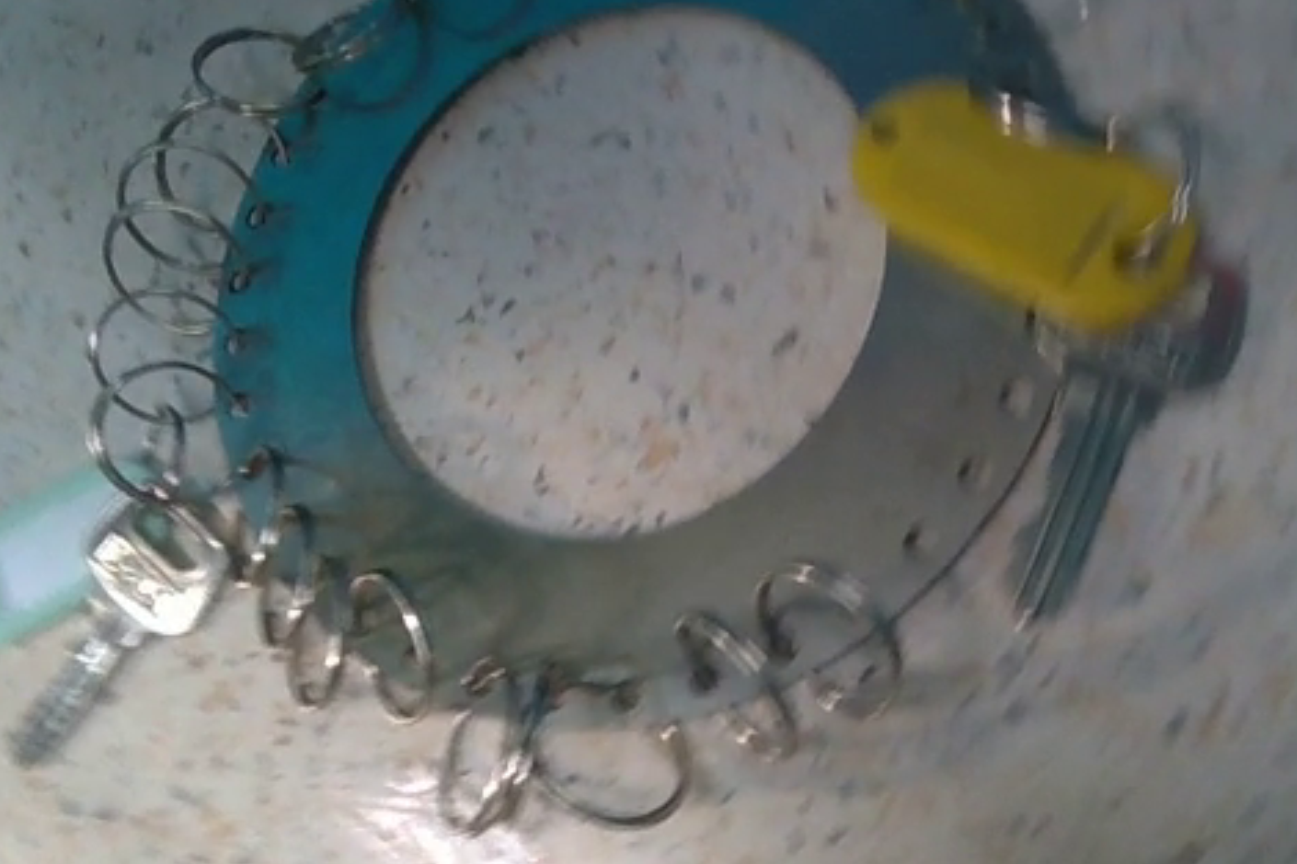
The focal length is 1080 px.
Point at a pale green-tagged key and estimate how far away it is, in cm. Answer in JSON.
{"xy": [37, 581], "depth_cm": 18.5}
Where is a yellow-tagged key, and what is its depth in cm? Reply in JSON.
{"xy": [1016, 208], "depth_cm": 14.1}
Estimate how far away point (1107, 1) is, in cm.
15.0
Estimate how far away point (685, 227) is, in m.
0.16
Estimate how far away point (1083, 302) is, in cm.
13.7
